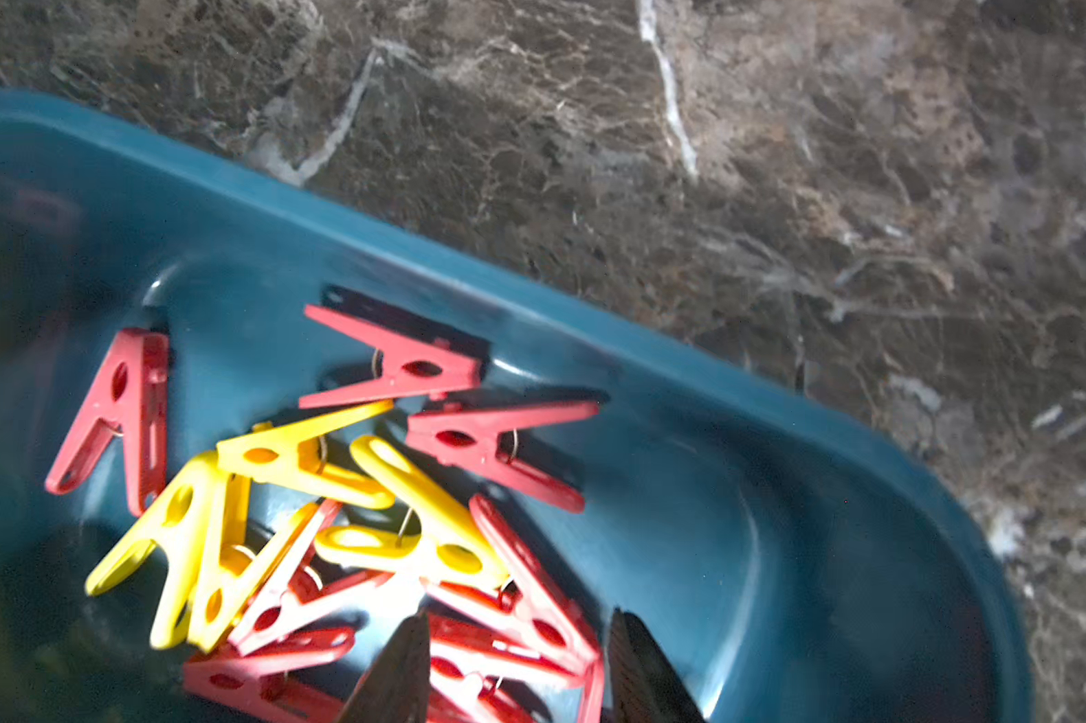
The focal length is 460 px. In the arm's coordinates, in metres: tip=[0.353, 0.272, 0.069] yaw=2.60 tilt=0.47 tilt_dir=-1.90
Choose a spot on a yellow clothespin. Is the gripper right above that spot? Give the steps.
Yellow clothespin: pixel (452, 555)
Spot straight below the gripper: (529, 555)
Error right in the picture ≈ -0.023 m
Error up in the picture ≈ -0.001 m
Picture right, in the arm's axes = (cos(yaw), sin(yaw)) = (cos(2.60), sin(2.60)) = (-0.857, 0.516)
Picture up, in the arm's axes = (-sin(yaw), cos(yaw)) = (-0.516, -0.857)
Move = error right * picture right + error up * picture up = -0.023 * (-0.857, 0.516) + (-0.001) * (-0.516, -0.857) = (0.020, -0.011) m
Target = tip + move = (0.353, 0.272) + (0.020, -0.011) = (0.373, 0.261) m
Distance to move = sqrt(0.020^2 + (-0.011)^2) = 0.023 m
Lined up (within 0.02 m)? 0.023 >= 0.02, so no
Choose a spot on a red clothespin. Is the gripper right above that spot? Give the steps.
Red clothespin: pixel (122, 409)
Spot straight below the gripper: (529, 555)
Error right in the picture ≈ -0.129 m
Error up in the picture ≈ 0.038 m
Picture right, in the arm's axes = (cos(yaw), sin(yaw)) = (cos(2.60), sin(2.60)) = (-0.857, 0.516)
Picture up, in the arm's axes = (-sin(yaw), cos(yaw)) = (-0.516, -0.857)
Move = error right * picture right + error up * picture up = -0.129 * (-0.857, 0.516) + 0.038 * (-0.516, -0.857) = (0.091, -0.099) m
Target = tip + move = (0.353, 0.272) + (0.091, -0.099) = (0.444, 0.173) m
Distance to move = sqrt(0.091^2 + (-0.099)^2) = 0.134 m
Lined up (within 0.02 m)? 0.134 >= 0.02, so no
